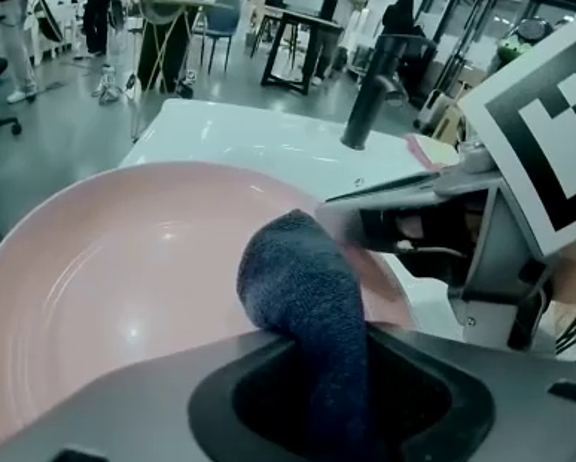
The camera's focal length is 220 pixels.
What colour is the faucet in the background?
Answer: The faucet is black.
Say the depth of the spot at pixel <229, 70>.
Answer: 217 centimeters.
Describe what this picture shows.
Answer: A gripper holds a dark blue cloth over a round pink plate on a white surface, with a faucet, tables and chairs in the room beyond.
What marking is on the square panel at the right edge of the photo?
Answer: It has a blocky black-and-white pattern, like a fiducial marker.
